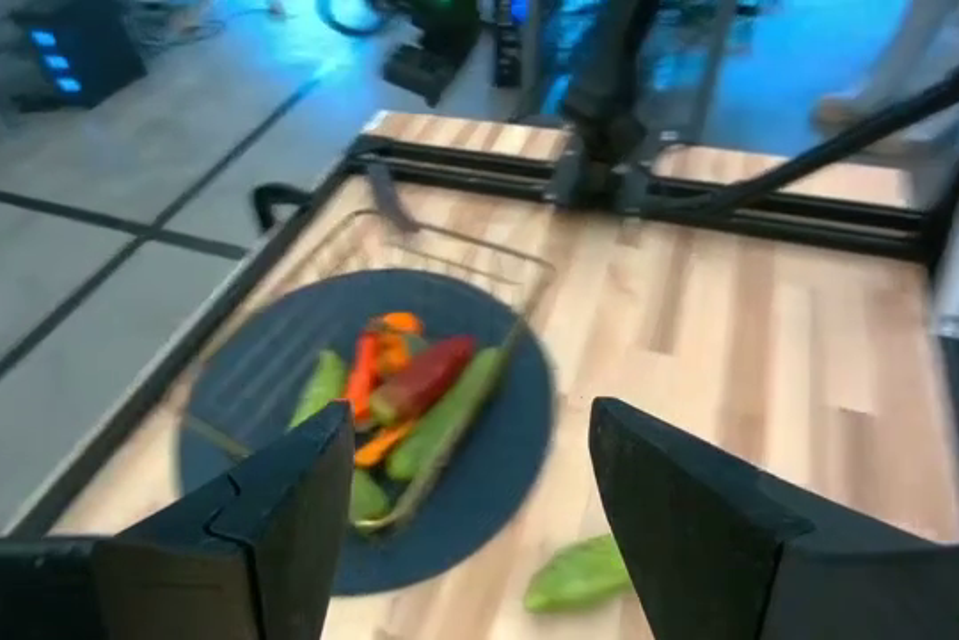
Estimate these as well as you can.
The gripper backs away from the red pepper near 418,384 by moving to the right.
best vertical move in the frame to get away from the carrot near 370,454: up
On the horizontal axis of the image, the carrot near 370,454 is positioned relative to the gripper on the left.
